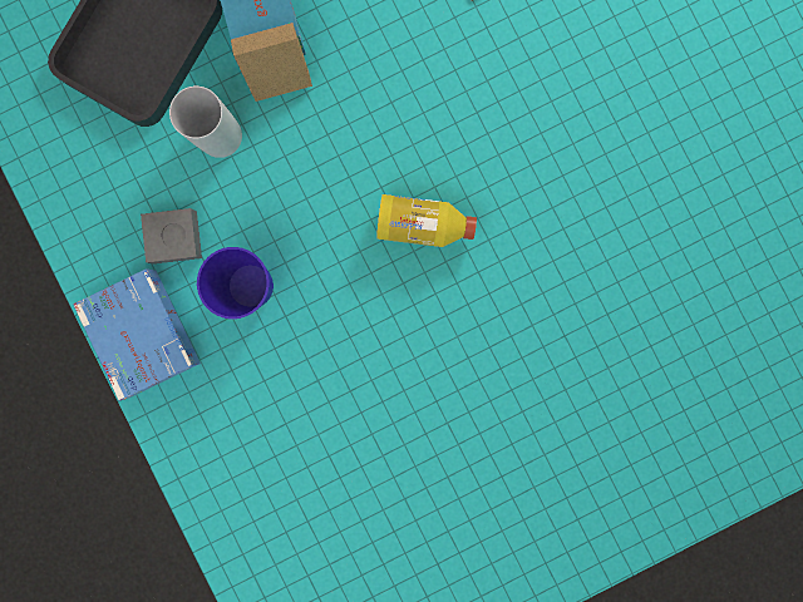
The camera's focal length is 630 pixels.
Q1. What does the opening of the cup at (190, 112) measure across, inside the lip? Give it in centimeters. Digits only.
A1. 6.1

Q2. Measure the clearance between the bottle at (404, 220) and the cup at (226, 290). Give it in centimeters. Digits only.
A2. 14.6

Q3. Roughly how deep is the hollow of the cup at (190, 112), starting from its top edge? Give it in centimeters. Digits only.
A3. 9.8

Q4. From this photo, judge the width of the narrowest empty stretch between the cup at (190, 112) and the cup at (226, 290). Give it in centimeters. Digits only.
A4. 13.4

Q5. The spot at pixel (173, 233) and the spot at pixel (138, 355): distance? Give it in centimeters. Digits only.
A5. 16.6

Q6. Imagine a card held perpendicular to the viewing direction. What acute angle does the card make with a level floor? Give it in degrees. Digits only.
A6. 1

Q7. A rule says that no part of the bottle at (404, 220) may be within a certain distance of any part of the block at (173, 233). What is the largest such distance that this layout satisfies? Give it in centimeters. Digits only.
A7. 24.1

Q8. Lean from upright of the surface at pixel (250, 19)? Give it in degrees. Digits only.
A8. 90

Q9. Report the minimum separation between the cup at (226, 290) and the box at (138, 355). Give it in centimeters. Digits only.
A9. 7.0

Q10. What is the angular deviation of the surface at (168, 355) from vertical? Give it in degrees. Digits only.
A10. 90

